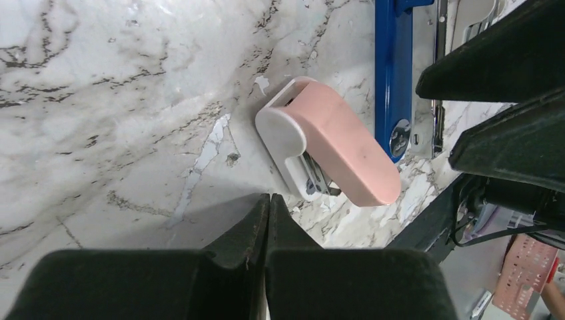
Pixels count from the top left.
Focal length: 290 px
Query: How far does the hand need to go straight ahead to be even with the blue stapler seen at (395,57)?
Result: 8 centimetres.
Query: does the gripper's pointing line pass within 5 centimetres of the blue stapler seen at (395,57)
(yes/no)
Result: No.
